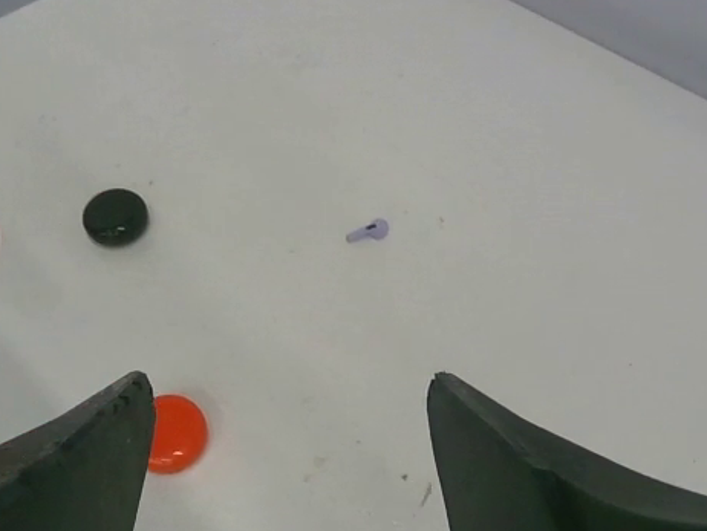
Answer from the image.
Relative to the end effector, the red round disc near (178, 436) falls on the left.
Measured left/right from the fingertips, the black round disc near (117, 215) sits 5.3 inches to the left.
